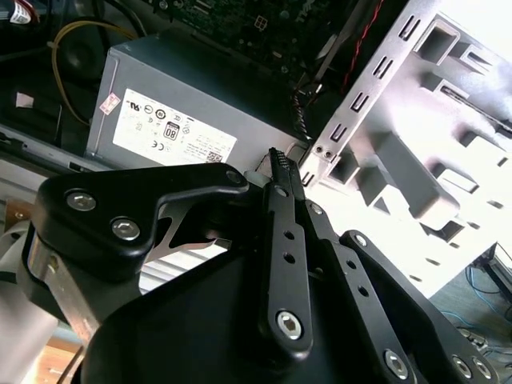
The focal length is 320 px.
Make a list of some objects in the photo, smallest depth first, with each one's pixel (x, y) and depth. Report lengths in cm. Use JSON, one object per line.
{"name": "gray computer power supply", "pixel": [168, 98], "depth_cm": 20.3}
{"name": "yellow cable", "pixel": [70, 27], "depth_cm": 27.6}
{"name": "green circuit board", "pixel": [274, 34], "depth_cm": 30.6}

